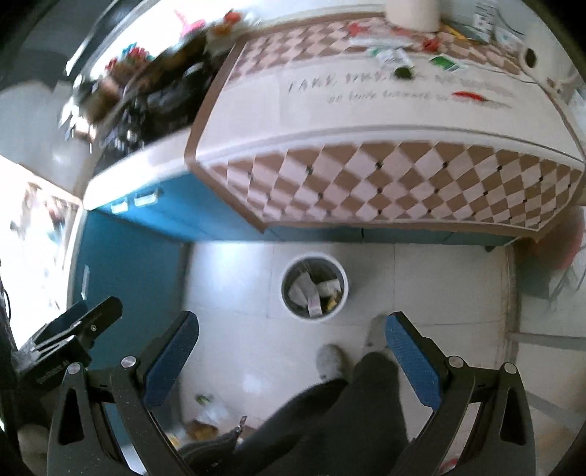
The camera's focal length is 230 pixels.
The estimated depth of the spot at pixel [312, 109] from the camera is 31.0 cm.
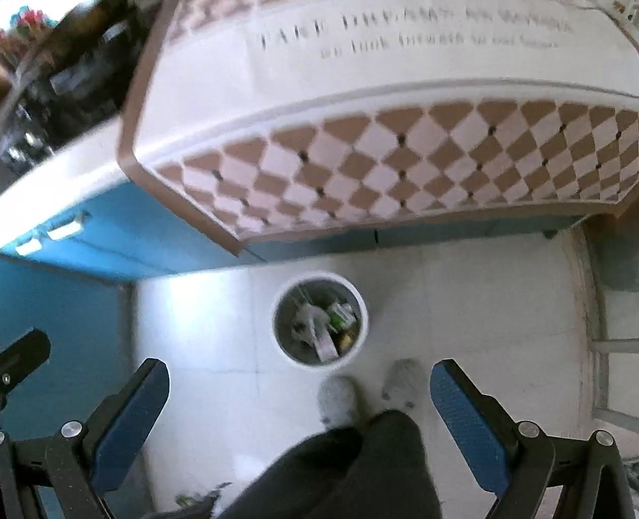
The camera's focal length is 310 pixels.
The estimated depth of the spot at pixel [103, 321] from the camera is 98.3 cm.
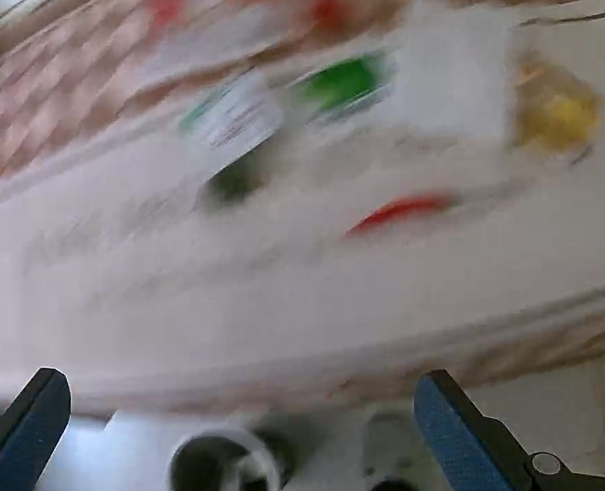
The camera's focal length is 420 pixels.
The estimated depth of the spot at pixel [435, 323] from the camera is 24.8 cm.
